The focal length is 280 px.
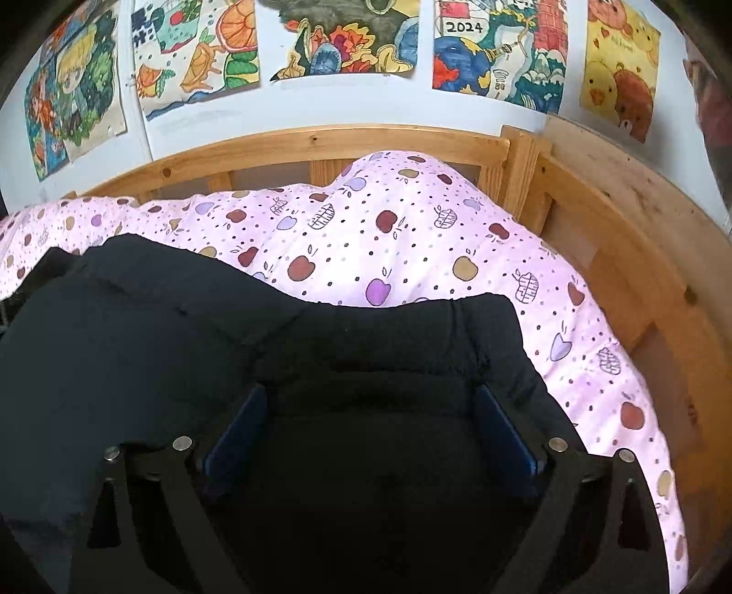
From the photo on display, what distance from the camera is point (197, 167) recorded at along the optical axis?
0.37m

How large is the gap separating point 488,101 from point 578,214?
0.25 m

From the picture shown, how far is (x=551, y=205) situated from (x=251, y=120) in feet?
1.72

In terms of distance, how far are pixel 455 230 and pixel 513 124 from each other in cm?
41.7

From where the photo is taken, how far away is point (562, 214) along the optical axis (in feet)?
1.09

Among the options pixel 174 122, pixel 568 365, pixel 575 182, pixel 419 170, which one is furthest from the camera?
pixel 174 122

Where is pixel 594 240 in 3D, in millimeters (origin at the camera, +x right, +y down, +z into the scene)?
(289, -86, 265)

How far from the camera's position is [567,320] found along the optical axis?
0.12m

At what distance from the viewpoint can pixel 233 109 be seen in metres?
0.36

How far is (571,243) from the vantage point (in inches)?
12.68

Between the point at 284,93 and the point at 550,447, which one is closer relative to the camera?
the point at 550,447

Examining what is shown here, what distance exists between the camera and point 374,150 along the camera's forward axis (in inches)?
14.84

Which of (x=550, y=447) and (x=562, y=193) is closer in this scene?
(x=550, y=447)

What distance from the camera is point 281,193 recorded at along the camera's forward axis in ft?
0.79

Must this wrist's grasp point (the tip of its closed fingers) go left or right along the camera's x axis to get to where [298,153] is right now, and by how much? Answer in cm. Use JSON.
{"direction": "left", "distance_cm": 10.6}

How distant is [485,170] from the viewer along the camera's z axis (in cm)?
39.6

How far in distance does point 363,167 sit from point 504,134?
0.30 m

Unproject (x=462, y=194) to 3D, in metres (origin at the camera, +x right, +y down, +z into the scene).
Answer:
(0.076, -0.090, 0.203)

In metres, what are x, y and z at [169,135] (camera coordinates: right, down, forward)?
(-0.385, -0.334, 0.366)

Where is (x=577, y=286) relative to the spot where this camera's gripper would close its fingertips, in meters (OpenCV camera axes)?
(0.125, -0.049, 0.006)

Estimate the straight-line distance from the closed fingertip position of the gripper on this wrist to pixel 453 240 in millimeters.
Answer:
97

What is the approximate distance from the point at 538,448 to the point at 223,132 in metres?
0.57

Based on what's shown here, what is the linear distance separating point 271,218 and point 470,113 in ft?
1.32

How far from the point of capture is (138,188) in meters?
0.37

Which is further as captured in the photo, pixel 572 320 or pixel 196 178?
pixel 196 178

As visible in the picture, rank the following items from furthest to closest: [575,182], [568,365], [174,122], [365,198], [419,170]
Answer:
1. [174,122]
2. [575,182]
3. [419,170]
4. [365,198]
5. [568,365]

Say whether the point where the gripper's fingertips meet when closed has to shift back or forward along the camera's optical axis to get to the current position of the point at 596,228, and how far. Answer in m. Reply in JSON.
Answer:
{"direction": "forward", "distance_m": 0.128}
